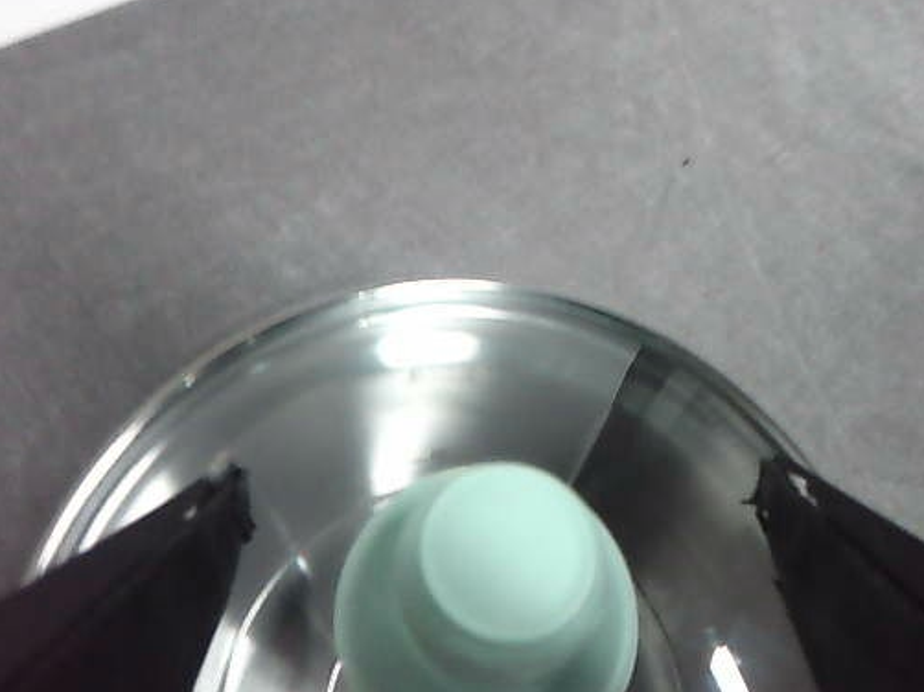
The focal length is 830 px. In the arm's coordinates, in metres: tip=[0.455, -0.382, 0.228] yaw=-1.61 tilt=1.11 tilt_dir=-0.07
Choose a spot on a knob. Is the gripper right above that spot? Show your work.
Knob: pixel (486, 593)
Spot straight below the gripper: (510, 500)
Offset right in the image ≈ -0.002 m
Offset up in the image ≈ -0.013 m
Image right, in the arm's axes = (cos(yaw), sin(yaw)) = (cos(-1.61), sin(-1.61)) = (-0.039, -0.999)
Image up, in the arm's axes = (-sin(yaw), cos(yaw)) = (0.999, -0.039)
Move = offset right × image right + offset up × image up = -0.002 × (-0.039, -0.999) + (-0.013) × (0.999, -0.039) = (-0.013, 0.003) m
New position = tip + move = (0.455, -0.382) + (-0.013, 0.003) = (0.442, -0.379) m
Length of the move = √((-0.013)² + 0.003²) = 0.013 m
Lined up (within 0.02 m)? 0.013 < 0.02, so yes
